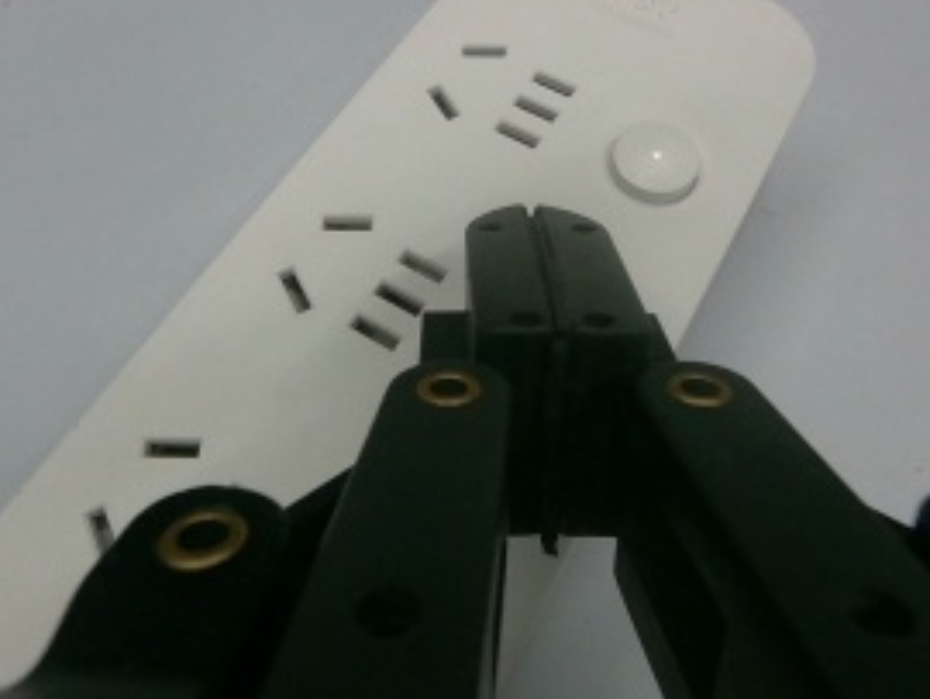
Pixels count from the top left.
Name the side of the strip at (x=249, y=394) where the round button at (x=652, y=163) isn't, left or right.

left

If air were blown at the round button at (x=652, y=163) from the photo's middle outward, which way would the round button at (x=652, y=163) be pushed, left or right?

right

